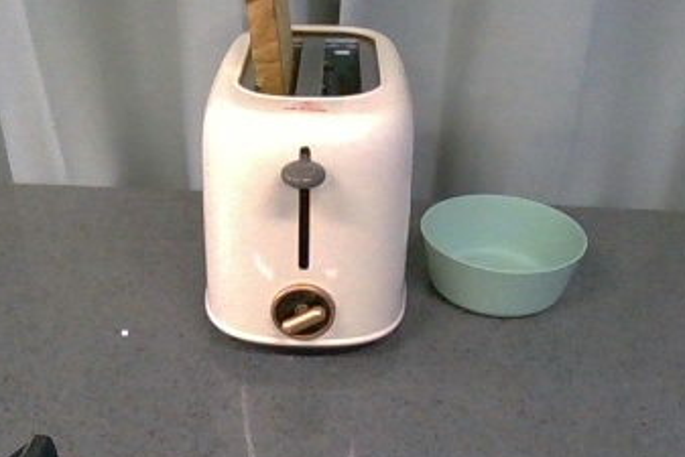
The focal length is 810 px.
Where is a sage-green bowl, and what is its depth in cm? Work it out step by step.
Pixel: (494, 242)
Edges: (427, 255), (582, 255)
Apparent span = 582 - 427 = 155 px
Real span ≈ 11.3 cm
Depth = focal length × real span / apparent span = 810 × 11.3 / 155 = 59.1 cm
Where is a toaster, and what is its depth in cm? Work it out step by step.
Pixel: (303, 167)
Edges: (204, 185), (409, 185)
Apparent span = 409 - 204 = 205 px
Real span ≈ 12.1 cm
Depth = focal length × real span / apparent span = 810 × 12.1 / 205 = 47.8 cm
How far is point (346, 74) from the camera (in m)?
0.541
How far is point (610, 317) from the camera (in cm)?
58.3
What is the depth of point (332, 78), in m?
0.534
